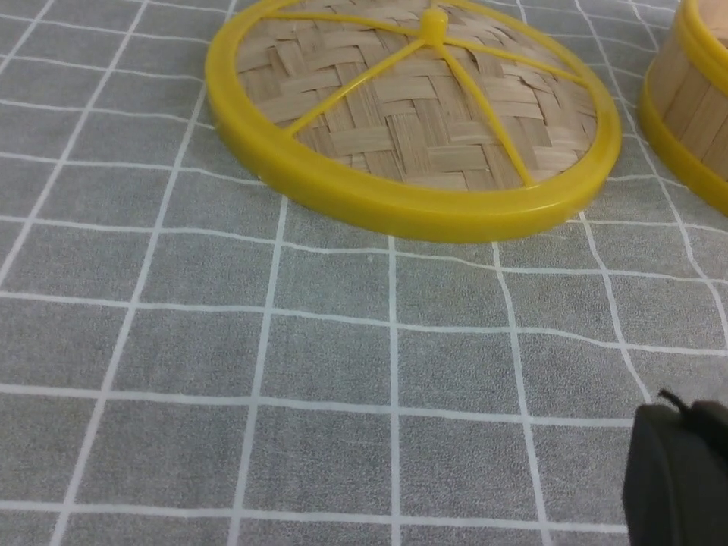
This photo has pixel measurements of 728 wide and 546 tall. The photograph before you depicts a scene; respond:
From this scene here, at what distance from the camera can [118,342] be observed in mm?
244

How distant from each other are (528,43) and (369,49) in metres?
0.11

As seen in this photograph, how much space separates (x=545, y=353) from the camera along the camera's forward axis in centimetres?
26.5

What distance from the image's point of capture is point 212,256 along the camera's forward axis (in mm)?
278

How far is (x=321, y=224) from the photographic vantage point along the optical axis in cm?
30.1

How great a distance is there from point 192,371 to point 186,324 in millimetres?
21

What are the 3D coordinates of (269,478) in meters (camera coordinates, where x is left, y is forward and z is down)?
(0.029, 0.214, 0.064)

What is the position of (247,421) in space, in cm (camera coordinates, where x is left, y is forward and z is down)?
(3.8, 22.7, 4.9)

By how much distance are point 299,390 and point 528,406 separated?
8.3 centimetres

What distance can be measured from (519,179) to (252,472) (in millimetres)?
182

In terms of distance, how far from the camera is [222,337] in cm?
25.0

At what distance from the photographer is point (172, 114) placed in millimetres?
343

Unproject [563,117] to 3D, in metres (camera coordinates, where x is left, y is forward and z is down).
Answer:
(-0.104, 0.354, -0.082)

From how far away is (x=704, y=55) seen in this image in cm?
35.0

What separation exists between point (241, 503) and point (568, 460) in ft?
0.36

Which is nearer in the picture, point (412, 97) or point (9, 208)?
point (9, 208)

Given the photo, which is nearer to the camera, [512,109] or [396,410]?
[396,410]

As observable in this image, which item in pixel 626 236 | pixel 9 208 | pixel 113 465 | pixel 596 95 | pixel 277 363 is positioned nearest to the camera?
pixel 113 465

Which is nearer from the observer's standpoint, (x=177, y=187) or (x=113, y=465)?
(x=113, y=465)

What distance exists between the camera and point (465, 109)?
1.086 ft

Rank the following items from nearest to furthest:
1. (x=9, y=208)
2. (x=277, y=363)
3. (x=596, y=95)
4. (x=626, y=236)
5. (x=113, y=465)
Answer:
(x=113, y=465) < (x=277, y=363) < (x=9, y=208) < (x=626, y=236) < (x=596, y=95)

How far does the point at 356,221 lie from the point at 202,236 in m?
0.07

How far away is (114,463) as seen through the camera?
21.2 cm
